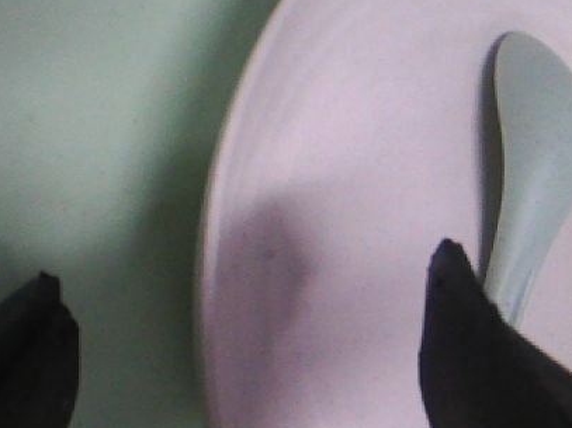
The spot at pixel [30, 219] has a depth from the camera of 13.7 cm.
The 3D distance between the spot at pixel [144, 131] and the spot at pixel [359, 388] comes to 8.2 cm.
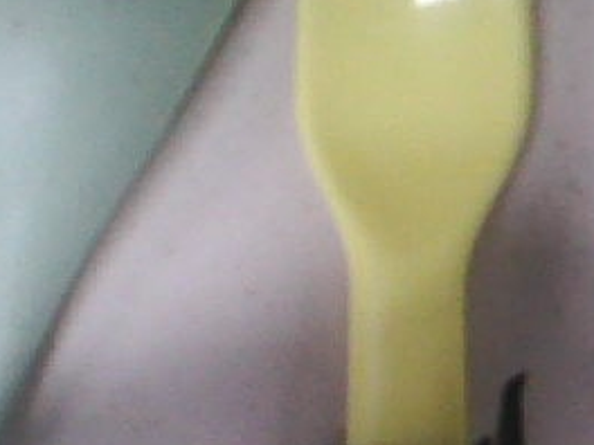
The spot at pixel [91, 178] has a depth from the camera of 10.9 cm.
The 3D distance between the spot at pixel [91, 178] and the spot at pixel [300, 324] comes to 2.9 cm.
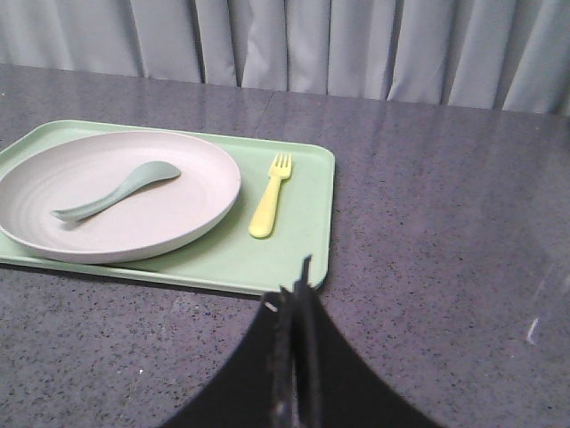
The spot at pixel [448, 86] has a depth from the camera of 74.1 cm.
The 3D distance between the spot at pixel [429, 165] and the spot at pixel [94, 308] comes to 41.6 cm.
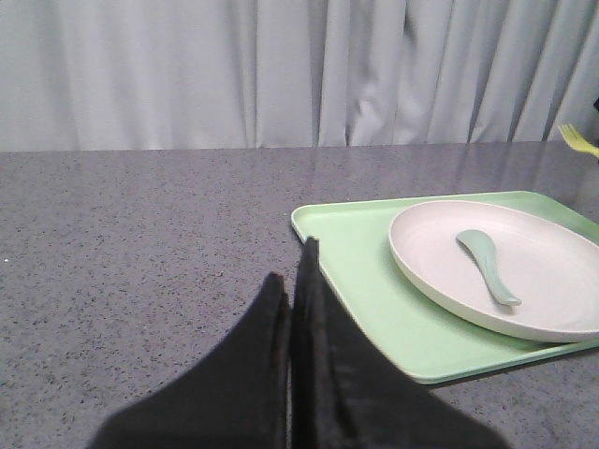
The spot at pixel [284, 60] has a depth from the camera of 68.7 cm.
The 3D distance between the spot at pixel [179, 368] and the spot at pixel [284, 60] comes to 49.5 cm.
